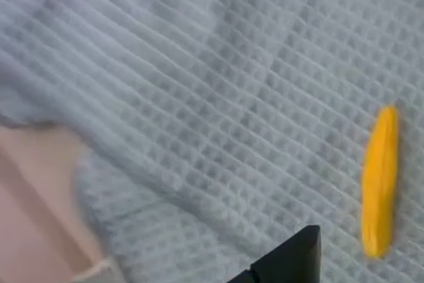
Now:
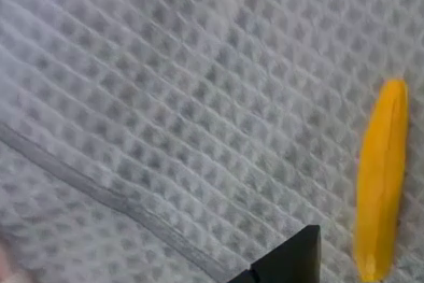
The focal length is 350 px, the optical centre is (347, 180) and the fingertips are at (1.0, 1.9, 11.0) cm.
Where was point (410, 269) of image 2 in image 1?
[404, 249]
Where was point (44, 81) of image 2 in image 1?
[136, 114]
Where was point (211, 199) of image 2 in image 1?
[253, 199]
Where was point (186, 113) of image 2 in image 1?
[235, 136]
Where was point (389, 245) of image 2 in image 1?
[387, 229]
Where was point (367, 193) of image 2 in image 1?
[369, 191]
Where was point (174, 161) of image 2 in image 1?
[226, 171]
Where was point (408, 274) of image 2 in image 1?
[403, 253]
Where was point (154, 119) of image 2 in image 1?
[212, 141]
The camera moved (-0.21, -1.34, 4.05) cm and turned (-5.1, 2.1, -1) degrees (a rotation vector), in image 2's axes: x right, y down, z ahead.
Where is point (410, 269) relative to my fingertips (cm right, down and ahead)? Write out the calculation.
Same point in image 1: (404, 249)
Lens distortion: small
With the camera's turn undone = (404, 249) rotated by (5.1, -2.1, 1) degrees = (389, 218)
Disparity in y = 218 - 269 = -51 px
Pixels from centre = 218 - 180 = 38 px
Depth = (focal length · move down - pixels from centre · move ahead) / disparity = (350 · (-1.34) - 38 · 4.05) / (-51) = (-469 - 153.9) / (-51) = -622.9 / (-51) = 12.2 cm
Right of the camera = (x - centre x) · depth / focal length = (410 - 347) · 12.2 / 350 = 2.2 cm
Down from the camera = (y - centre y) · depth / focal length = (269 - 180) · 12.2 / 350 = 3.1 cm
Offset = (right, down, depth) - fingertips = (2.2, 3.1, 12.2) - (1.0, 1.9, 11.0) = (1.2, 1.2, 1.2) cm
If I closed now, would that point be between the fingertips? maybe
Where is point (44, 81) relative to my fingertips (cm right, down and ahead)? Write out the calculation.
Same point in image 1: (136, 114)
Lens distortion: small
With the camera's turn undone = (136, 114) rotated by (5.1, -2.1, 1) degrees = (115, 75)
Disparity in x = 115 - 44 = 71 px
Pixels from centre = 115 - 347 = -232 px
Depth = (focal length · move right - pixels from centre · move ahead) / disparity = (350 · (-0.21) - (-232) · 4.05) / 71 = (-73.5 - (-939.6)) / 71 = 866.1 / 71 = 12.2 cm
Right of the camera = (x - centre x) · depth / focal length = (44 - 347) · 12.2 / 350 = -10.6 cm
Down from the camera = (y - centre y) · depth / focal length = (81 - 180) · 12.2 / 350 = -3.5 cm
Offset = (right, down, depth) - fingertips = (-10.6, -3.5, 12.2) - (1.0, 1.9, 11.0) = (-11.6, -5.4, 1.2) cm
If I closed now, would that point be between the fingertips? no
